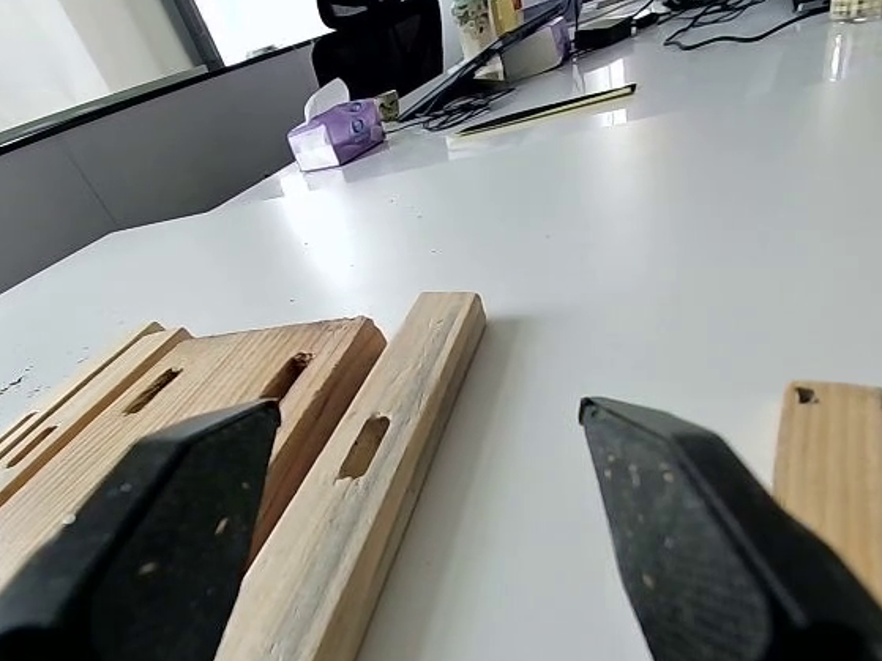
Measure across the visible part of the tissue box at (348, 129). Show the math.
Real size: about 14.4 cm
Opposite edges: (295, 156), (379, 115)
Size in pixels = sqrt((379 - 295)^2 + (156 - 115)^2) = 93 px
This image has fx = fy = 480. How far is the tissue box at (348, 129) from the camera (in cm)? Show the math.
Depth = focal length * real size / size in pixels = 480 * 14.4 / 93 = 74.3 cm
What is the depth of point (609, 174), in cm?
35.8
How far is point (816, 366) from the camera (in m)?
0.165
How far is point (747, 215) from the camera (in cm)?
25.4
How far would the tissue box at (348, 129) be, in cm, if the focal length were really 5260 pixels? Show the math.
Depth = focal length * real size / size in pixels = 5260 * 14.4 / 93 = 814.5 cm
